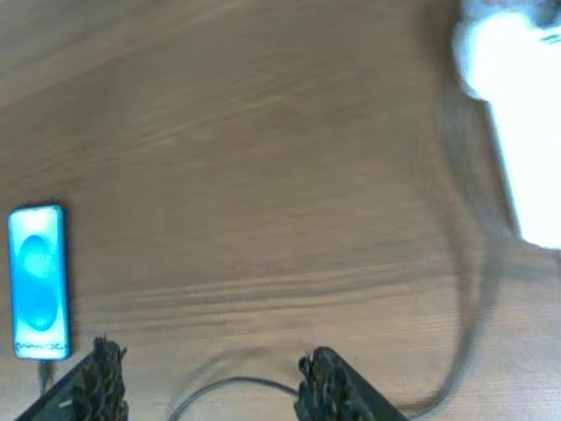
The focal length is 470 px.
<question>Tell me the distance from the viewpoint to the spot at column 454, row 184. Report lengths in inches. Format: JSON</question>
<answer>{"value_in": 14.2}</answer>
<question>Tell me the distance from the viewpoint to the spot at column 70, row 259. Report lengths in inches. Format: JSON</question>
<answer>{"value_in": 18.1}</answer>
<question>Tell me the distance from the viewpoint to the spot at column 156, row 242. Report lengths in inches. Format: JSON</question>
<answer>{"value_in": 16.9}</answer>
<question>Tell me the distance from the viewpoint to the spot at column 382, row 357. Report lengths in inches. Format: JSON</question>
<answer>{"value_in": 14.7}</answer>
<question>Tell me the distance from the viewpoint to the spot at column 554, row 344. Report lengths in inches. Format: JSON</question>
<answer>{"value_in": 13.5}</answer>
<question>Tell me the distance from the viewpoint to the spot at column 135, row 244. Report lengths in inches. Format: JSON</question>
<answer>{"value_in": 17.2}</answer>
